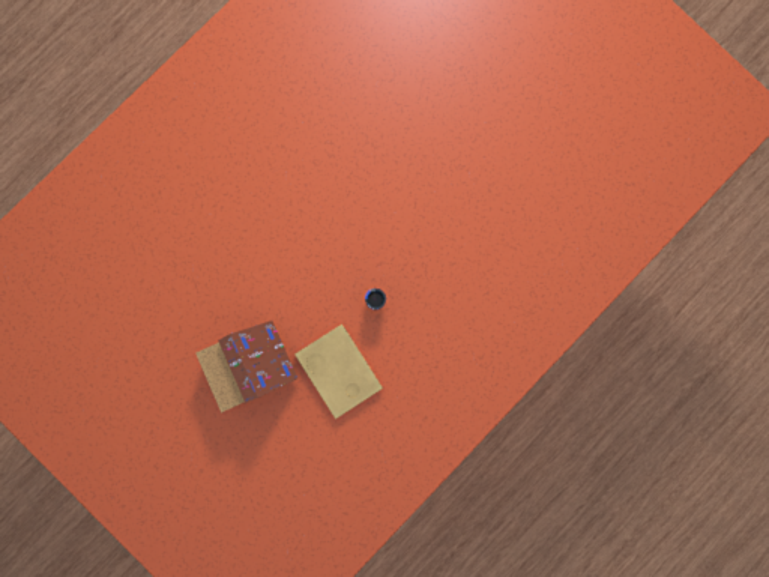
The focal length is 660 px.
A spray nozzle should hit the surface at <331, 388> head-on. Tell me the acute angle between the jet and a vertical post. 0°
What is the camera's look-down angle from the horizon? 86°
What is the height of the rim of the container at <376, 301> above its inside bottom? 0.050 m
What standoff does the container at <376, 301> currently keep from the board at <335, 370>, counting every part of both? 0.052 m
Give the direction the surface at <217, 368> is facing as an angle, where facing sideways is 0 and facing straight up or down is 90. 90°
